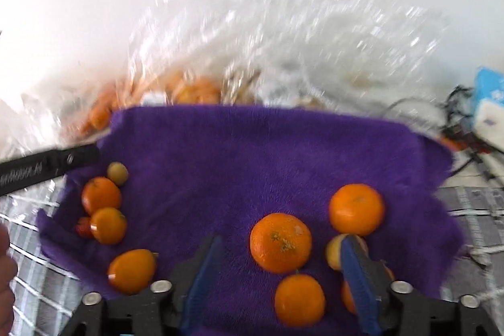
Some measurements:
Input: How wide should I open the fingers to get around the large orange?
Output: 4.1 cm
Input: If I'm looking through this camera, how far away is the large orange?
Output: 15.1 cm
